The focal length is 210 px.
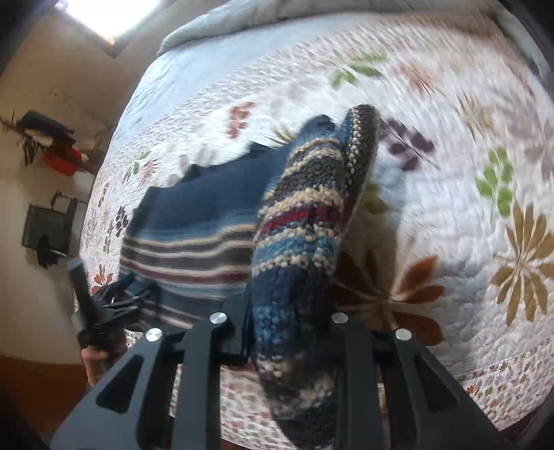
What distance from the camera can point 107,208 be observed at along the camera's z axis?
53.0 cm

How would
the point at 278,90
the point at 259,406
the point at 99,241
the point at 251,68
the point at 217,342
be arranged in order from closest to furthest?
the point at 217,342
the point at 259,406
the point at 278,90
the point at 251,68
the point at 99,241

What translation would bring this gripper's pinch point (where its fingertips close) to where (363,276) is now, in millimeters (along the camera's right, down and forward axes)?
(78, 10, 55)

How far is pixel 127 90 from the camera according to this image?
1406 millimetres

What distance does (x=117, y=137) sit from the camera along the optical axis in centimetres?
73.6

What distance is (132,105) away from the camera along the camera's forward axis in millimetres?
787

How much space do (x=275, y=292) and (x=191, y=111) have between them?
0.554 m

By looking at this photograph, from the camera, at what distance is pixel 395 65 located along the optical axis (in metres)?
0.225

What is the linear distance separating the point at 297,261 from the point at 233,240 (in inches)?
6.56

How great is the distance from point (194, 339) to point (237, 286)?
0.548 feet

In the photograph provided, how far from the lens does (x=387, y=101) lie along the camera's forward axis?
0.747 feet

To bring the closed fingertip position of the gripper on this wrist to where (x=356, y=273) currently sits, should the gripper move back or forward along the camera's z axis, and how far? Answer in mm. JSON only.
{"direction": "forward", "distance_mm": 58}

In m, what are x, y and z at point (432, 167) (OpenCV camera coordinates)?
(0.162, -0.063, 0.174)

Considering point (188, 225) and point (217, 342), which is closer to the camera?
point (217, 342)

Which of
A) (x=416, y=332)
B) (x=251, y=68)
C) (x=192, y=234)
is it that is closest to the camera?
(x=416, y=332)

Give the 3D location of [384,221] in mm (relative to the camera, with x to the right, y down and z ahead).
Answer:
(103, -5, 188)

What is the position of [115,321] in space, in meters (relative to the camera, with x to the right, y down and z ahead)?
(-0.231, 0.135, 0.213)

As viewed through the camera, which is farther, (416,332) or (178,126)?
(178,126)

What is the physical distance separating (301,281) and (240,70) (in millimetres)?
570

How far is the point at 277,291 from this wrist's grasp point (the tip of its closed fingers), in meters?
0.048

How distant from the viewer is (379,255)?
0.182 meters

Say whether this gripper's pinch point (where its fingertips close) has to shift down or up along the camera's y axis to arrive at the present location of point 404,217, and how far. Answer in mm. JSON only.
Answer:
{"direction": "up", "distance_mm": 46}

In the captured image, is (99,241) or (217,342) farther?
(99,241)

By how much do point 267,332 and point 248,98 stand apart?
0.425 m

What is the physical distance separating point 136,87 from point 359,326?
1.509 metres

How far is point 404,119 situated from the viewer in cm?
20.8

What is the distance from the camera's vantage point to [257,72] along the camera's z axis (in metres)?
0.394
